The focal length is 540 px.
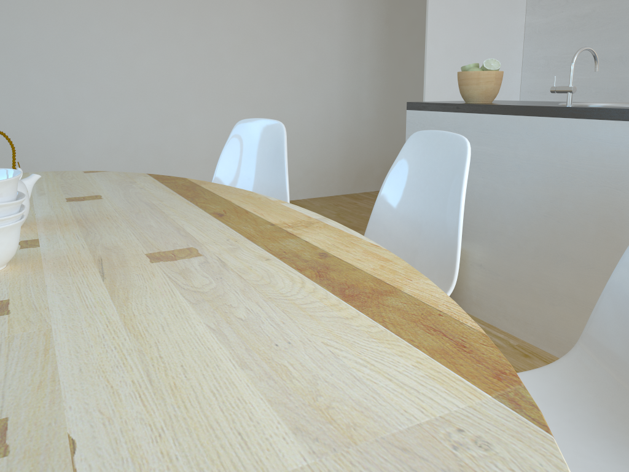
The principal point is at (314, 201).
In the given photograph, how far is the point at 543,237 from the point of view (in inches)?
82.5

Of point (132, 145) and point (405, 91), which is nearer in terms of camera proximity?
point (132, 145)

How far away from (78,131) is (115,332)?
150 inches

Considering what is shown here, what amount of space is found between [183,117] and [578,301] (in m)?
3.37

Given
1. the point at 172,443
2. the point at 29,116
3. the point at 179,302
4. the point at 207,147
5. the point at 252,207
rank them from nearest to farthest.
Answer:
the point at 172,443 < the point at 179,302 < the point at 252,207 < the point at 29,116 < the point at 207,147

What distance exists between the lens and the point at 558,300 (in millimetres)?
2066

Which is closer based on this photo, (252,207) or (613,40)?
(252,207)

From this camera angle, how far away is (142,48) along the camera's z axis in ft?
13.8

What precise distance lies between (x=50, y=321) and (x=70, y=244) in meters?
0.38

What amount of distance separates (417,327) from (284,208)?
0.73m

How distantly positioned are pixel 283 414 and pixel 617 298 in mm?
782

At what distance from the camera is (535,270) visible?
7.03ft

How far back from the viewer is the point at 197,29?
4.38 meters

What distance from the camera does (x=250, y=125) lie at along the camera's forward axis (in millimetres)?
2260

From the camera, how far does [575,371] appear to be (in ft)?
3.41

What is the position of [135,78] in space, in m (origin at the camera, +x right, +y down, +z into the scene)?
(-1.39, -0.95, 4.22)

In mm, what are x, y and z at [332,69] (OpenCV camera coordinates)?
(167, -1224, 5022)

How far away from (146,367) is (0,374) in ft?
0.49

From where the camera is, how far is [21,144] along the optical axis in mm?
3935

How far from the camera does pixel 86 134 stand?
163 inches

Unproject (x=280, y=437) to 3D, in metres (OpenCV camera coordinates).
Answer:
(-0.03, 0.20, 0.47)

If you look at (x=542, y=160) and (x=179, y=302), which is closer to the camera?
(x=179, y=302)

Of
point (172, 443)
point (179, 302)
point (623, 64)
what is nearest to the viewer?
point (172, 443)
